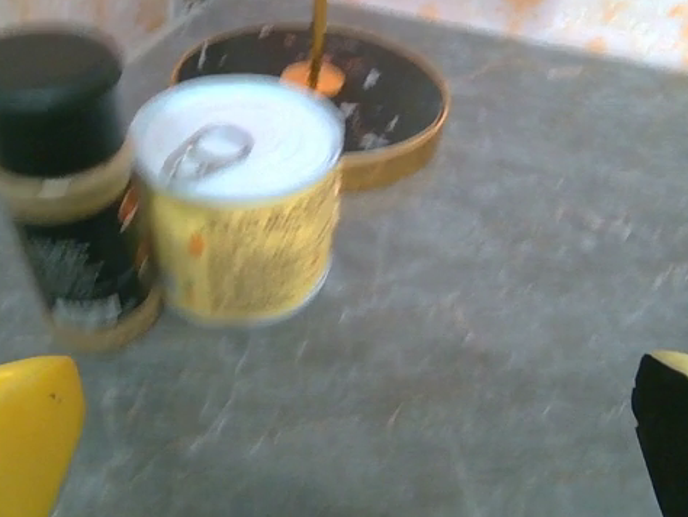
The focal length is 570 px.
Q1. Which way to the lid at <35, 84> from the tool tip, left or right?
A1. Left

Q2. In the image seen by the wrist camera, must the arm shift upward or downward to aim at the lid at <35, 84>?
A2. Up

